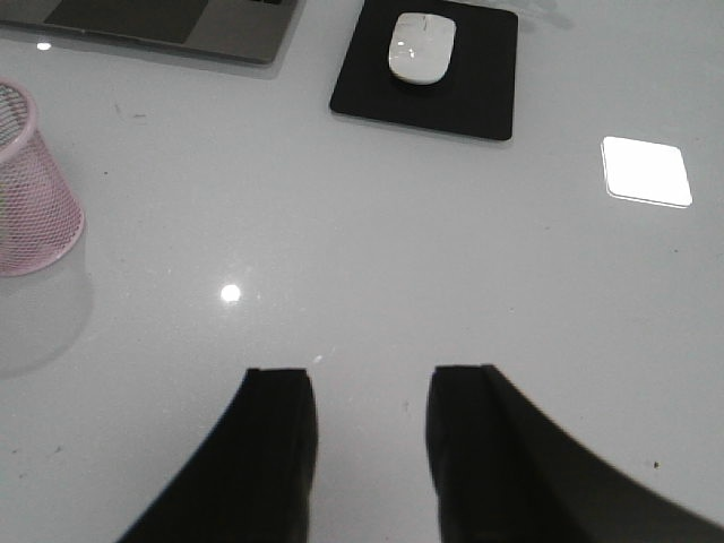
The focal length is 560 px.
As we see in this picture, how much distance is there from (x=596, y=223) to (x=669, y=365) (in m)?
0.12

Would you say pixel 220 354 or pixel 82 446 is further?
pixel 220 354

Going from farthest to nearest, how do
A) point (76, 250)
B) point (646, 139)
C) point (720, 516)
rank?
point (646, 139) → point (76, 250) → point (720, 516)

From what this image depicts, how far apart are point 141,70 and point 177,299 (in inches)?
10.03

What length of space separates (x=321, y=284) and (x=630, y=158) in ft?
0.98

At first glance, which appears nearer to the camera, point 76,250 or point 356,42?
point 76,250

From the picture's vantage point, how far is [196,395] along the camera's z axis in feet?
1.11

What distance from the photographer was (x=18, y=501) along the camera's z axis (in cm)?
29.7

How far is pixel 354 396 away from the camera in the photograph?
0.34 meters

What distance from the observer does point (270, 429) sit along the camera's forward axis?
0.292ft

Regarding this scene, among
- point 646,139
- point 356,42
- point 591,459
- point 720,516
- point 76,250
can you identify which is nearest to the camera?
point 591,459

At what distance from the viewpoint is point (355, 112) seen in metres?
0.50

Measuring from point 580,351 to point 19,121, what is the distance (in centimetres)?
39.4

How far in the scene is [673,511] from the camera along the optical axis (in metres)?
0.07

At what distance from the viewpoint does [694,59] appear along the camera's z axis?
585mm

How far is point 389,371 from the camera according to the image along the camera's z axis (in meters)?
0.35

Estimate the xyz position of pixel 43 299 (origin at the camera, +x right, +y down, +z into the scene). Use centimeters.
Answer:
(-20.7, 2.7, 36.9)

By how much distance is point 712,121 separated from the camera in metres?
0.53

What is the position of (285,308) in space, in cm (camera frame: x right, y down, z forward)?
(-4.9, 3.4, 37.7)

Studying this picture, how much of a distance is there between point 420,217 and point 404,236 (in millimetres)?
24

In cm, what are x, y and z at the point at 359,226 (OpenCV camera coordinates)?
(0.1, -2.4, 42.3)

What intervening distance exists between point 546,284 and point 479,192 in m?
0.10
